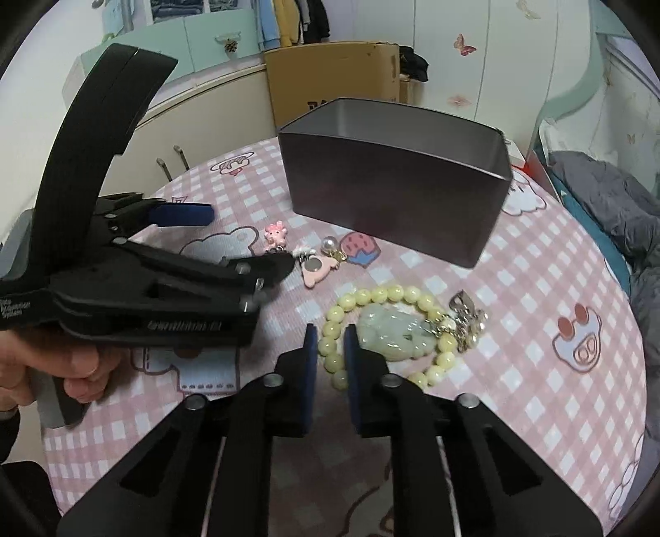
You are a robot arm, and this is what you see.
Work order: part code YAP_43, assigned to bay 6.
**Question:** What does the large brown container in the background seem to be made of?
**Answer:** Cardboard

**Question:** Say whether the spot at (324, 433) is located less than 2 inches from the camera that shot this. (Y/N)
**Answer:** N

**Question:** Let me know how far beyond the spot at (387, 170) the spot at (304, 108) sits along the viewing direction. Answer in inches. Roughly is fine. Write numbers in words.
**Answer:** twenty-seven inches

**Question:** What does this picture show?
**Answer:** A hand holds a black gripper over a round table with a pink checked cloth, where a pale green beaded bracelet, small charms and a dark open box are laid out, with gripper jaws in the foreground.

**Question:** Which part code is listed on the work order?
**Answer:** YAP_43

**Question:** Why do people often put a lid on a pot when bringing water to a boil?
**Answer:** The lid traps heat, so the water boils sooner.

**Question:** For this image, determine the depth of the big dark tin box at (395, 182). Answer in inches. Roughly is fine. Write numbers in words.
**Answer:** five inches

**Question:** depth of the pink checked tablecloth at (535, 268)
Answer in inches. Roughly is fine. Write numbers in words.
**Answer:** six inches

